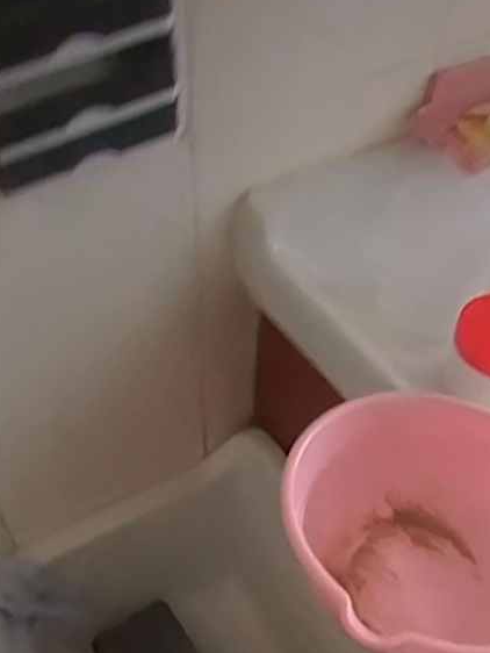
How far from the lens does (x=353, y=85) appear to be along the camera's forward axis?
70.3cm

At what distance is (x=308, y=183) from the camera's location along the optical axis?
650mm

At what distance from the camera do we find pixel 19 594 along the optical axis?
2.529 feet

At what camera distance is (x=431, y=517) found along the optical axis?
0.470 meters

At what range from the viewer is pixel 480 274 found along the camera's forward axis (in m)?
0.672

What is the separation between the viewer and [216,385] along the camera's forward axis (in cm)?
85.2

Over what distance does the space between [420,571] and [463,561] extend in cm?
2.8

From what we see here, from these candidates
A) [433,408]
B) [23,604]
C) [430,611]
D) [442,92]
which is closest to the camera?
[430,611]

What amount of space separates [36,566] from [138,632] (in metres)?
0.183

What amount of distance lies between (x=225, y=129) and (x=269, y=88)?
0.072 m

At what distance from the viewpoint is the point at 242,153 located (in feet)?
2.032

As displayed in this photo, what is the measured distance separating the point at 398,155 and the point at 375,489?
335 millimetres

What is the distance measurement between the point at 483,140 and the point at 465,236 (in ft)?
0.293

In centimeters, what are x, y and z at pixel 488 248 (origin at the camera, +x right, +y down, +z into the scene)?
(21.9, -6.9, 67.5)

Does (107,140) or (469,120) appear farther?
(469,120)

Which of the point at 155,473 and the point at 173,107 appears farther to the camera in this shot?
the point at 155,473

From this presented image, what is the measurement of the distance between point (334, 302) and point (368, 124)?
0.184 metres

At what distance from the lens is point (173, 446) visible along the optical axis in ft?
2.842

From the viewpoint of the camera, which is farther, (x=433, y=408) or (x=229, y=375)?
(x=229, y=375)

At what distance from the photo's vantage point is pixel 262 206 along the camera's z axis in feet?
2.096

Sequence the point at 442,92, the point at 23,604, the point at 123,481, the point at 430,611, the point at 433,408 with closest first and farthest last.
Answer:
the point at 430,611, the point at 433,408, the point at 442,92, the point at 23,604, the point at 123,481

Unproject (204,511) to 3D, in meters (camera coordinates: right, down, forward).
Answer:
(-0.055, 0.253, 0.970)

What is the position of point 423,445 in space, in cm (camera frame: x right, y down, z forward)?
(11.6, 7.8, 47.2)
